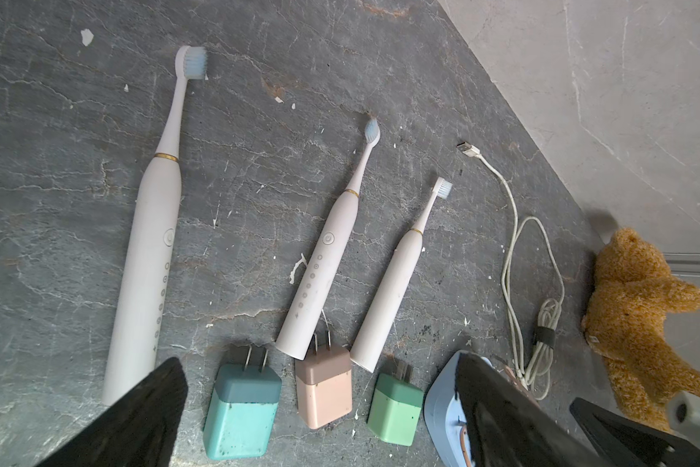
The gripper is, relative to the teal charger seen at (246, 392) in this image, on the right.
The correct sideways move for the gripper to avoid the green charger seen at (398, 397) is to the left.
